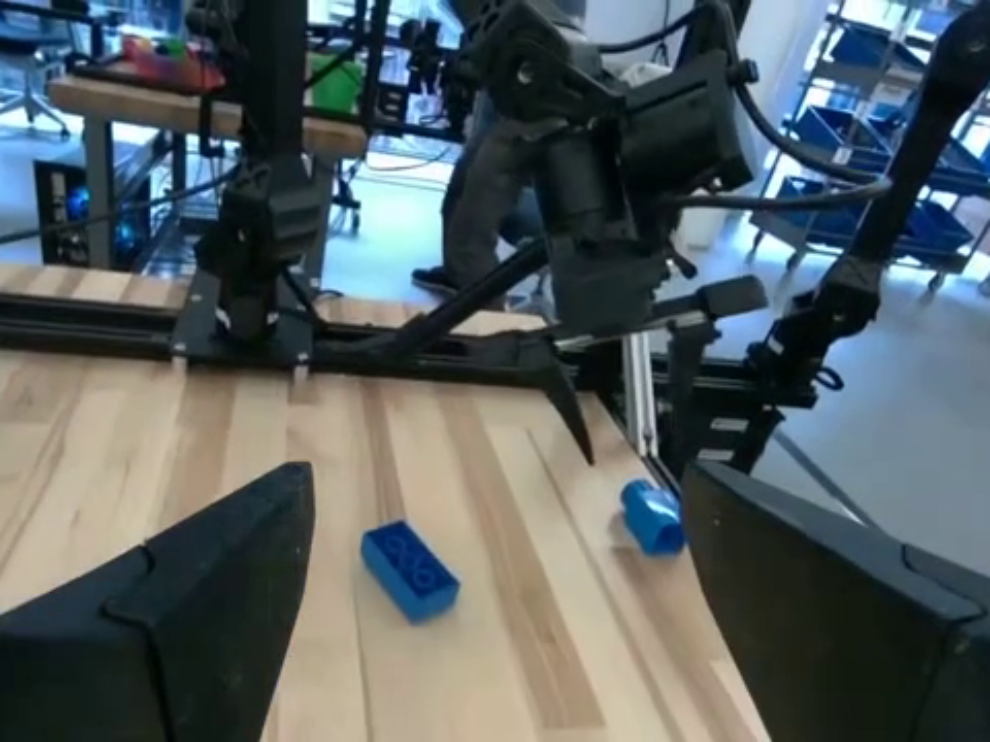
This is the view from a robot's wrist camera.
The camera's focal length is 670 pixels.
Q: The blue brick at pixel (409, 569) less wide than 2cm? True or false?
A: false
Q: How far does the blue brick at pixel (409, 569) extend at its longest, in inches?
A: Probably 2.7in.
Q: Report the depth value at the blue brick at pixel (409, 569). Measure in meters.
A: Estimated at 0.410m.
